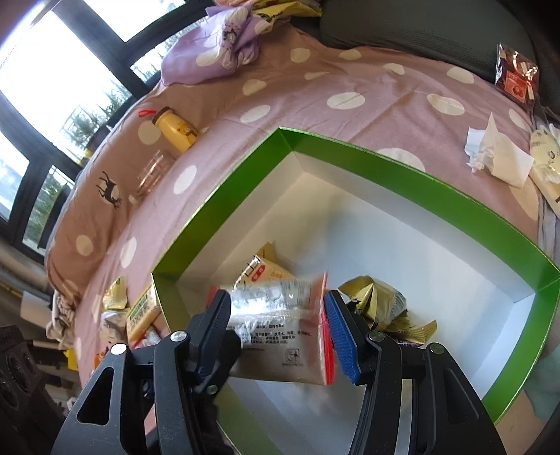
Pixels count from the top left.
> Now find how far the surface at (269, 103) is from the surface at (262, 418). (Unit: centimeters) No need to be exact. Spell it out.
Fifty-three centimetres
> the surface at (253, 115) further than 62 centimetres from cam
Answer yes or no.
No
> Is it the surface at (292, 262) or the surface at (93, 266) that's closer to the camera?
The surface at (292, 262)
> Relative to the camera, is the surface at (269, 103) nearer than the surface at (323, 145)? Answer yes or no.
No
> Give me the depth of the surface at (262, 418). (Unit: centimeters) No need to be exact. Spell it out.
Fifteen centimetres
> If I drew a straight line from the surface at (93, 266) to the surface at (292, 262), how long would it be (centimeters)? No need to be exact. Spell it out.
Sixty-nine centimetres
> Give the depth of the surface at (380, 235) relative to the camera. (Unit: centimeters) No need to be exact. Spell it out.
Eighteen centimetres
